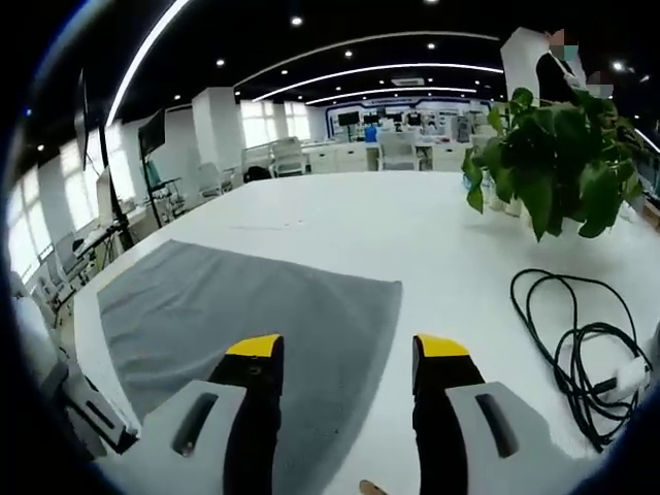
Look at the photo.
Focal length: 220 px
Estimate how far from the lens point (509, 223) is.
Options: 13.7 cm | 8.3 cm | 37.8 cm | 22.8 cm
37.8 cm
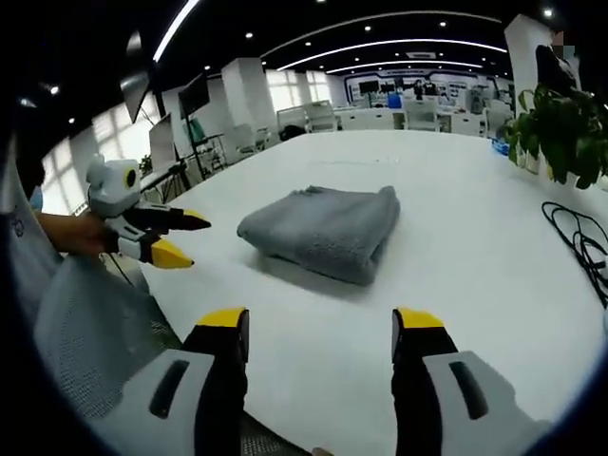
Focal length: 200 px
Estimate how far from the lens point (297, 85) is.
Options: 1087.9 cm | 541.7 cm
541.7 cm
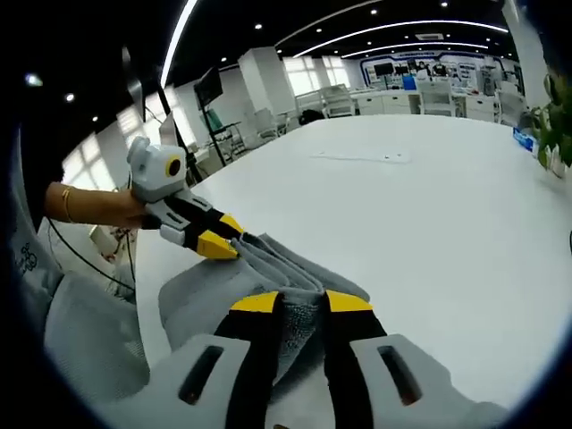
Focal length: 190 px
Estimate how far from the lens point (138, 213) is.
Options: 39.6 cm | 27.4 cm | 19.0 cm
19.0 cm
